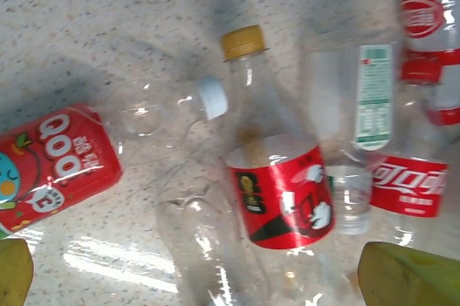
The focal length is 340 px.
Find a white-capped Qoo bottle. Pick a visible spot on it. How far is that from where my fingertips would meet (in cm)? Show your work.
Where the fingertips would meet: at (194, 259), depth ~ 9.3 cm
White-capped Qoo bottle: at (16, 179), depth ~ 18.8 cm
Forward = object depth - fingertip depth = 18.8 - 9.3 = 9.5 cm
Right of the fingertips ~ -9.8 cm
Down from the fingertips ~ -0.9 cm
Straight-line distance = sqrt(forward**2 + right**2 + down**2) = sqrt(9.5**2 + (-9.8)**2 + (-0.9)**2) = 13.7 cm
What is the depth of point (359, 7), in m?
0.300
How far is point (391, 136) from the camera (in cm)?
25.6
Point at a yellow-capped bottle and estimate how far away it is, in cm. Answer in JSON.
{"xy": [277, 188], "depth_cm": 22.6}
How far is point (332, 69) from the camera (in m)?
0.262
